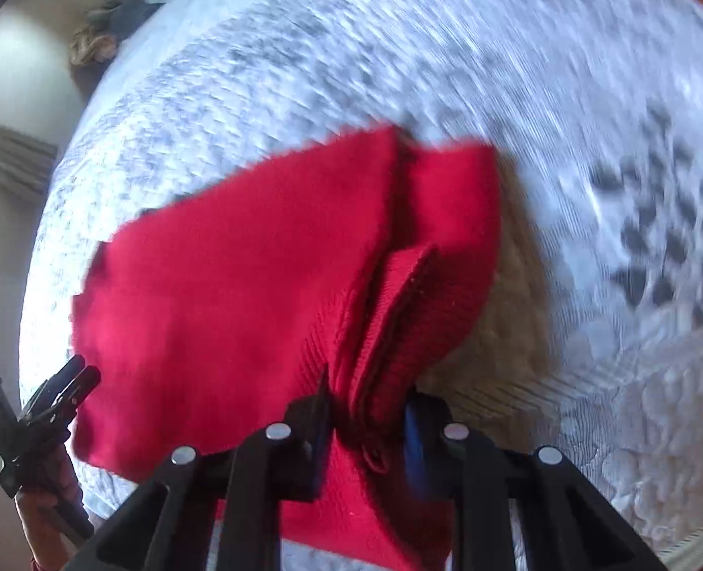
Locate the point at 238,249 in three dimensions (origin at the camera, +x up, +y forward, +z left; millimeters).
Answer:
(26, 210, 80)

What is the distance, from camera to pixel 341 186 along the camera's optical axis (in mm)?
190

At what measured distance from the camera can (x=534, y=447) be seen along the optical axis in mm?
121

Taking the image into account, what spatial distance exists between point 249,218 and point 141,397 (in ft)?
0.58

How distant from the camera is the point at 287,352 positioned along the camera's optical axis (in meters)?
0.17

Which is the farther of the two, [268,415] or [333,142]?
[333,142]

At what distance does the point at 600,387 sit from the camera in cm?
11.2

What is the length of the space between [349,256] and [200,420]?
0.15 metres

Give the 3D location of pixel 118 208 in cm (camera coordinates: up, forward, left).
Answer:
(11.2, 34.0, 32.9)

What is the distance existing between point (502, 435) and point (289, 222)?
176 millimetres

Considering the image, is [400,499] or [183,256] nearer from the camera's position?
[400,499]

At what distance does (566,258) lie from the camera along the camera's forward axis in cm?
12.9

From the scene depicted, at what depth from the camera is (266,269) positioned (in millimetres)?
193

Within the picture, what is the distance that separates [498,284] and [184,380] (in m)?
0.21

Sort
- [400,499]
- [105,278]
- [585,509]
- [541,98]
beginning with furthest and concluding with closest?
[105,278] > [541,98] > [400,499] > [585,509]

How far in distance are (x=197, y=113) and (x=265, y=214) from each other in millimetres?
258

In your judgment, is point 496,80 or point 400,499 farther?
point 496,80

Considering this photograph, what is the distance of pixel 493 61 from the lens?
17.3 cm

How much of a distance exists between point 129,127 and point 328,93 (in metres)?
0.44

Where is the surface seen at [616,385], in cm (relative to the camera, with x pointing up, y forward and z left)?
(-4.9, 10.8, -13.2)

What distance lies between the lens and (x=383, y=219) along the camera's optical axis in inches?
6.46

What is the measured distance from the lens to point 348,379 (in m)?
0.10

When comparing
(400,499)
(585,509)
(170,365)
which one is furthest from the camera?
(170,365)
